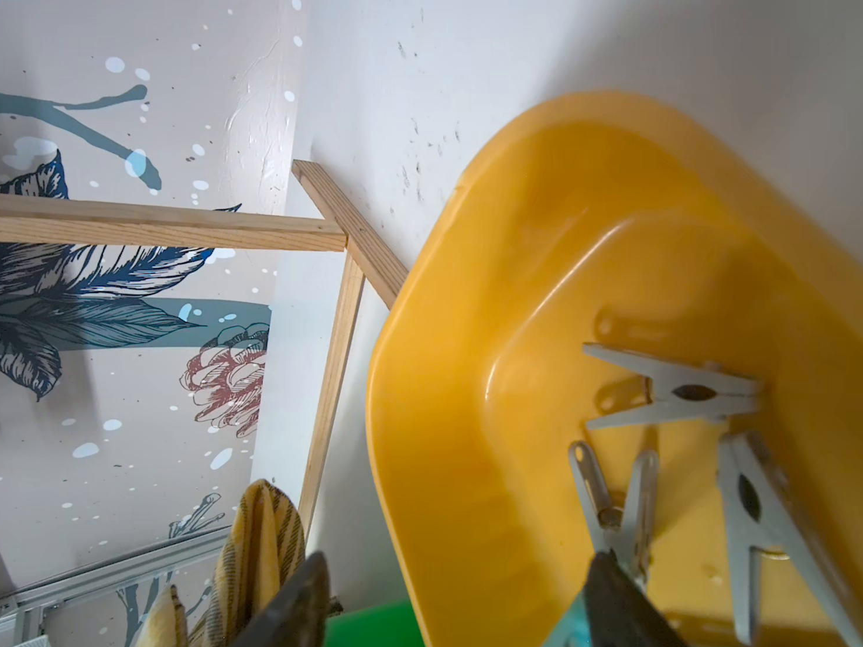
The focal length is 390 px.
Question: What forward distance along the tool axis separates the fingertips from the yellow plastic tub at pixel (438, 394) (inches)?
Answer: 3.8

